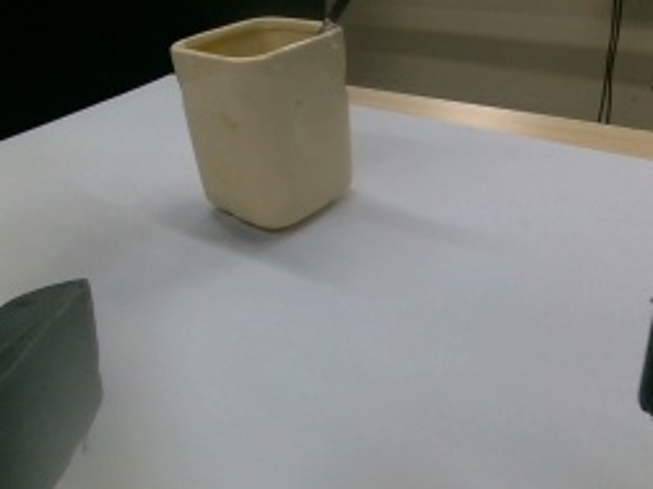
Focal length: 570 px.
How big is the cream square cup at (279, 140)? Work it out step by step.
Real size: about 13.5 cm
Edge pixels: (250, 19), (298, 219)
Size in the image = sqrt((298 - 250)^2 + (219 - 19)^2) = 206 px
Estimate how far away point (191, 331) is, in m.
0.283
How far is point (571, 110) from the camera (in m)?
1.425
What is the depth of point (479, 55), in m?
1.490
